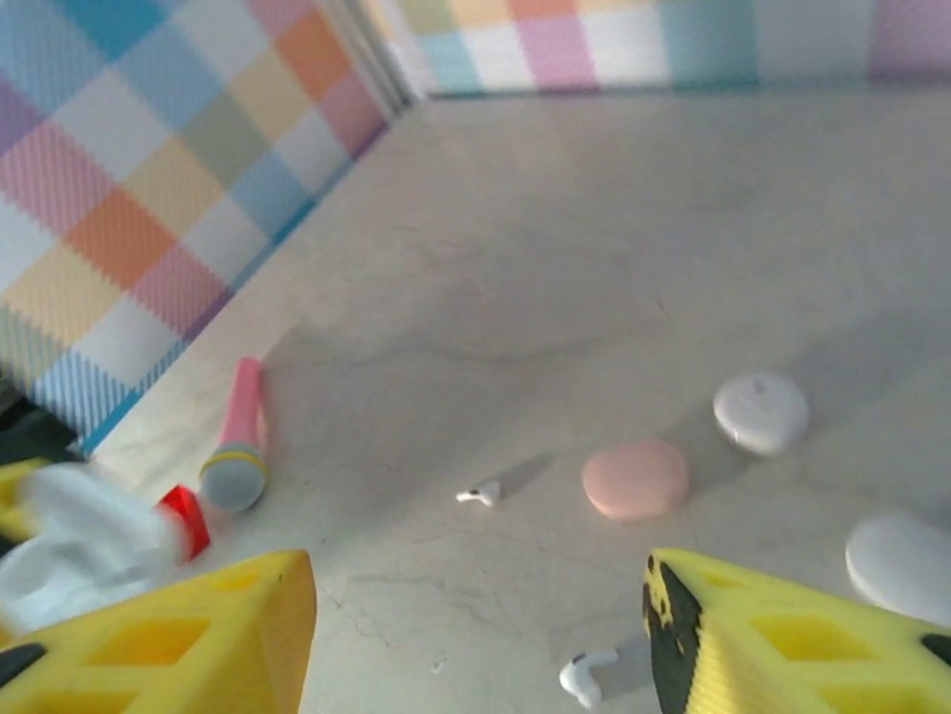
Q1. As the image shows it, is the toy microphone at pixel column 235, row 472 left or right of the earbud at pixel column 575, row 677?
A1. left

Q2. To get to the toy microphone at pixel column 235, row 472, what vertical direction in the photo does the earbud at pixel column 575, row 677 need to move in?
A2. up

Q3. Which way does the earbud at pixel column 575, row 677 need to move relative to the camera to reach the toy microphone at pixel column 235, row 472, farther or closer?
A3. farther

